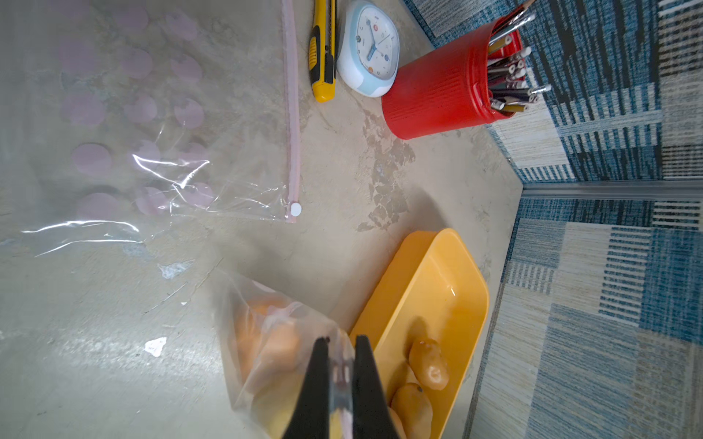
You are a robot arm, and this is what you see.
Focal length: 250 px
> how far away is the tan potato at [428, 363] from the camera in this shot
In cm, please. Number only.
40.4
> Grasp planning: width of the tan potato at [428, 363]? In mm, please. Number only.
55
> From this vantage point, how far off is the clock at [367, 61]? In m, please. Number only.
0.331
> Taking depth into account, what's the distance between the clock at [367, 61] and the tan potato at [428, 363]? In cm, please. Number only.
44.4
